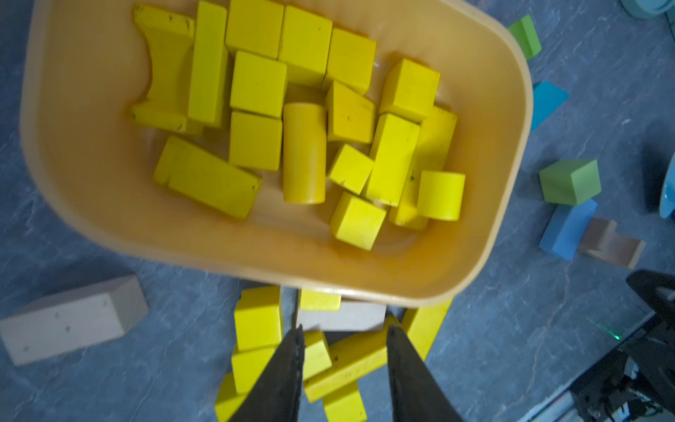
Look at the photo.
which is nearer, point (78, 198) or point (406, 50)

point (78, 198)

How far back from the lens is point (481, 386)?

~0.257 m

Please give distance of point (126, 78) from point (78, 198).

~0.069 m

